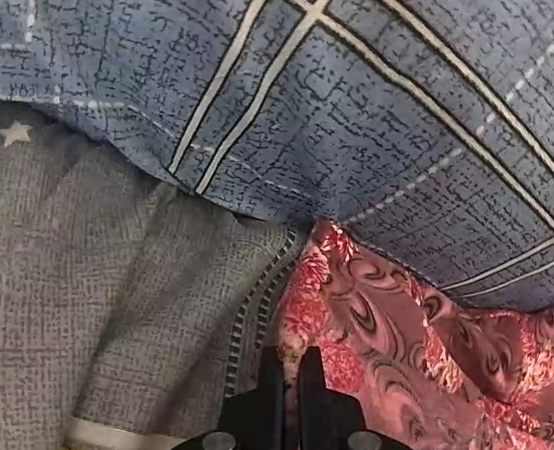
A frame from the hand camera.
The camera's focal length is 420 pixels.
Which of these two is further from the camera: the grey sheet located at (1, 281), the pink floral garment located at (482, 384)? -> the pink floral garment
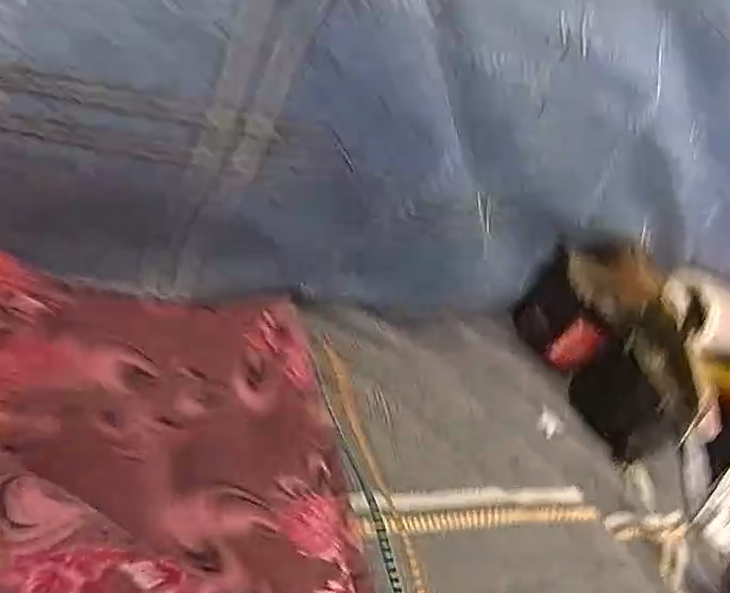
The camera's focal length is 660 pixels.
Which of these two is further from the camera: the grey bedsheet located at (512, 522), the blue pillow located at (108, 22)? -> the grey bedsheet
